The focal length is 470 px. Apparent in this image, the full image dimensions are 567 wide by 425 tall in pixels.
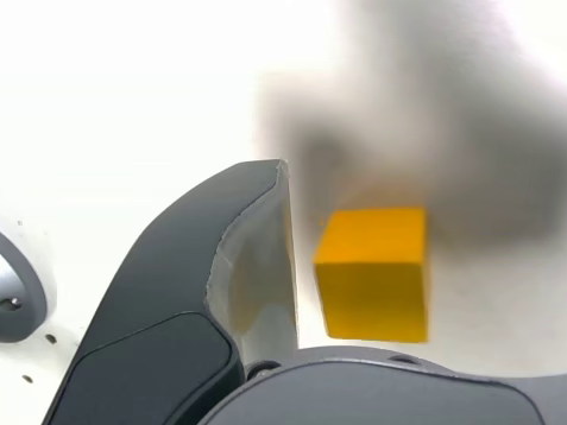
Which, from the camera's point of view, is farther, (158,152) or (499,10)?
(158,152)

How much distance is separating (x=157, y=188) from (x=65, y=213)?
0.068 metres

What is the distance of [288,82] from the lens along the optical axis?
18.6 cm

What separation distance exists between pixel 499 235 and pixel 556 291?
3.7 cm

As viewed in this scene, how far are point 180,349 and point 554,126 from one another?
15.6cm

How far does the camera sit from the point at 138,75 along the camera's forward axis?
204 mm

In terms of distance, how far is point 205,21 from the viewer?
0.600ft

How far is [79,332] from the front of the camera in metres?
0.317

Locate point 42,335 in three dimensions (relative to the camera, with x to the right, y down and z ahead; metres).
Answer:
(-0.174, 0.089, 0.332)

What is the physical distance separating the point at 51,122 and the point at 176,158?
0.070m

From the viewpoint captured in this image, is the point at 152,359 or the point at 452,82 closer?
the point at 152,359

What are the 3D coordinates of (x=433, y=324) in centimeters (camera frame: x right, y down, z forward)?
(7.3, 5.5, 22.6)

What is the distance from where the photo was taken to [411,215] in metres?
0.193

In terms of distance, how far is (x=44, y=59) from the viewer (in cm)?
21.4

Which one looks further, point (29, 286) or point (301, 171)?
point (29, 286)

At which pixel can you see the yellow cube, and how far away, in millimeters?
(376, 273), 170 millimeters

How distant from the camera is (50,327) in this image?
32.4 centimetres

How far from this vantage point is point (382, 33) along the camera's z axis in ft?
0.545
